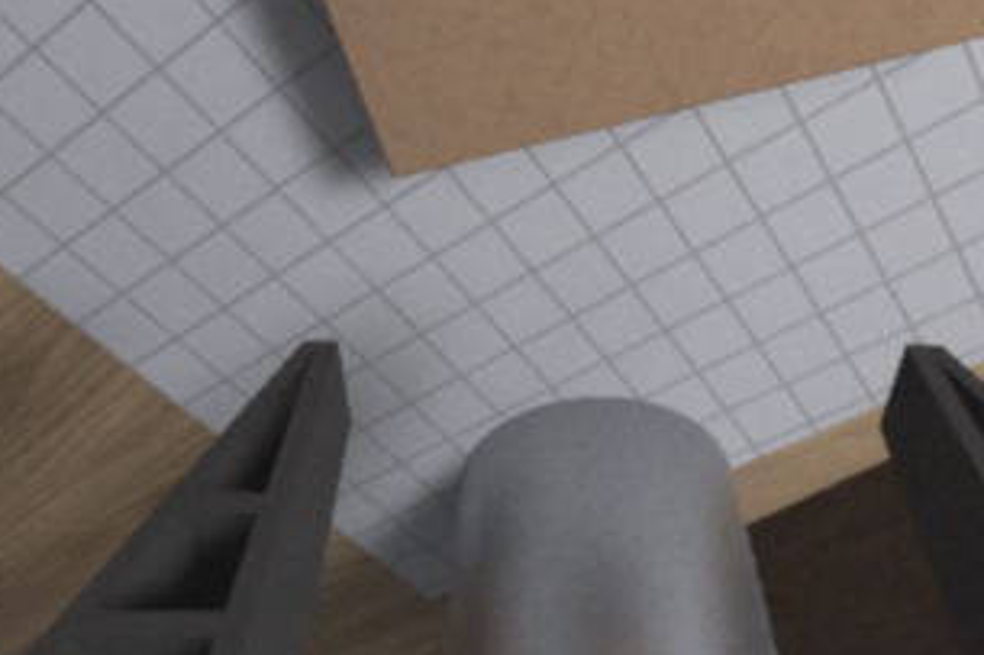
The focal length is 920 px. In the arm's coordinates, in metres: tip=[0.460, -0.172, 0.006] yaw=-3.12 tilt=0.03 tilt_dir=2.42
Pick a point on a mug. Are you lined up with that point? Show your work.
Mug: at (608, 595)
Where the gripper would land: (579, 92)
Offset right in the picture ~ 0.009 m
Offset up in the picture ~ -0.102 m
Picture right, in the arm's axes = (cos(yaw), sin(yaw)) = (cos(-3.12), sin(-3.12)) = (-1.000, -0.022)
Picture up, in the arm's axes = (-sin(yaw), cos(yaw)) = (0.022, -1.000)
Move = offset right * picture right + offset up * picture up = 0.009 * (-1.000, -0.022) + (-0.102) * (0.022, -1.000) = (-0.011, 0.102) m
Goal = tip + move = (0.460, -0.172) + (-0.011, 0.102) = (0.449, -0.070) m
Length of the move = sqrt((-0.011)**2 + 0.102**2) = 0.103 m
Lined up (within 0.02 m)? 0.103 >= 0.02, so no
